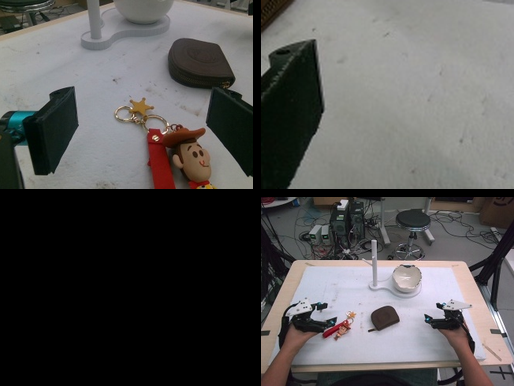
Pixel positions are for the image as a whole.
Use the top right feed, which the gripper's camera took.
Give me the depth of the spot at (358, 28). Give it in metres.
0.201 metres

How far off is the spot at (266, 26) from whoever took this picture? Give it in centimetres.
19.7 centimetres

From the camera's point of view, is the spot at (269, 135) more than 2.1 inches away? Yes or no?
yes

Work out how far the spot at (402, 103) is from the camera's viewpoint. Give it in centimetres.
16.8 centimetres

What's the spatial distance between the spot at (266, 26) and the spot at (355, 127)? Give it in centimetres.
8.7 centimetres

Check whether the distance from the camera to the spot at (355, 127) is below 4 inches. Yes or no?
no

